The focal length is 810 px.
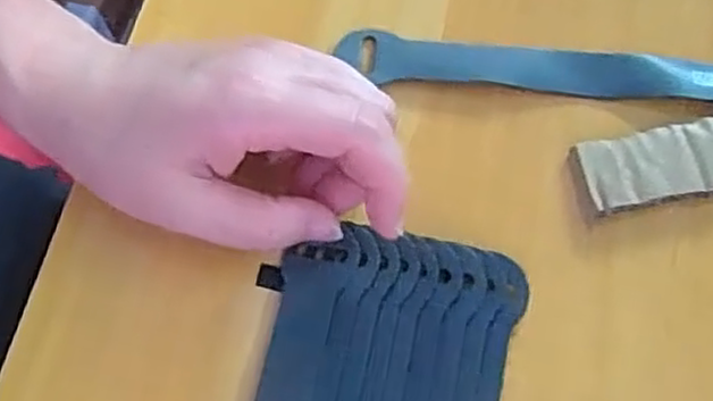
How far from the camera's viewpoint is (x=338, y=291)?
274 millimetres

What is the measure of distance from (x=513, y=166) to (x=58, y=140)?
160 millimetres

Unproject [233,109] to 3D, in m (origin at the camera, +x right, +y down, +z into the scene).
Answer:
(-0.037, -0.027, 0.240)

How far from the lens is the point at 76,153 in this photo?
0.262 meters

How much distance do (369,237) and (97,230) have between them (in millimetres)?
97

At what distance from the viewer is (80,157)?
10.35 inches

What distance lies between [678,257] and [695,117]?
5.3 cm

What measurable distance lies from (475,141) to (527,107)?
0.024 meters

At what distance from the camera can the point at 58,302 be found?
11.16 inches

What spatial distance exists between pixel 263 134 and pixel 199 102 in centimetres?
2.2

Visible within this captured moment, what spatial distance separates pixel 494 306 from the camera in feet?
0.898

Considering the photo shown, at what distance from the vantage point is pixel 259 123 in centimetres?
24.1

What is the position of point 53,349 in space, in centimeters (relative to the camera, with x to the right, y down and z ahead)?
(-10.5, 5.1, 28.1)

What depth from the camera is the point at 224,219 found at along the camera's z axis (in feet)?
0.852

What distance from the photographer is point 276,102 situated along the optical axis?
239 millimetres

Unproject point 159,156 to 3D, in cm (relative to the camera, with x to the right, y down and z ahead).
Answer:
(-6.2, -1.4, 25.1)

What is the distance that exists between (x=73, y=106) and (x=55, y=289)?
6.9cm

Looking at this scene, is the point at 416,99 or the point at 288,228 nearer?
the point at 288,228

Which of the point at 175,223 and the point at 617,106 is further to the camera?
the point at 617,106

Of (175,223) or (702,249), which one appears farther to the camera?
(702,249)

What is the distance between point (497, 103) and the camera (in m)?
0.304
